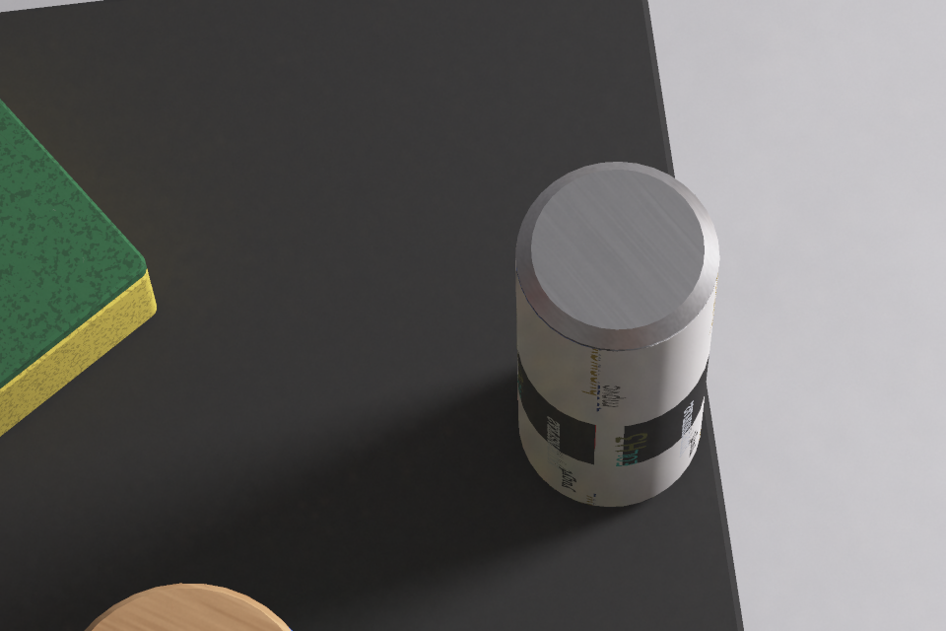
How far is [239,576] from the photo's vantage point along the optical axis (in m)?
1.088

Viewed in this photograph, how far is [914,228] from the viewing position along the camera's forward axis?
1.962 meters

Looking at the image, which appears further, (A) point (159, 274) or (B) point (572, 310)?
(A) point (159, 274)

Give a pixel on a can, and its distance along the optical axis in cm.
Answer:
[614, 331], 97.1 cm

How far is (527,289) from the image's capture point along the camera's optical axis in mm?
978

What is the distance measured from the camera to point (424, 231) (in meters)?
1.127

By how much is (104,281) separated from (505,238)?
12.4 cm

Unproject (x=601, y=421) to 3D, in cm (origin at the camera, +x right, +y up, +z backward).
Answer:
(3.5, -2.9, -102.3)

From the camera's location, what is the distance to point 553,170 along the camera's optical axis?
1134 millimetres

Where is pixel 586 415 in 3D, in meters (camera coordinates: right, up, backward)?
(0.031, -0.027, -1.021)

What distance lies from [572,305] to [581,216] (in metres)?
0.025

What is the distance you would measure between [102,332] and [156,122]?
0.077m

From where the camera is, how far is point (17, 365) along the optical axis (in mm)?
1074

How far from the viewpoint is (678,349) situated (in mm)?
987

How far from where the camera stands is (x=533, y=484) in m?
1.097

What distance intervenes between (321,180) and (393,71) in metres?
0.042

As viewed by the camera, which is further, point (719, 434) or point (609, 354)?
point (719, 434)
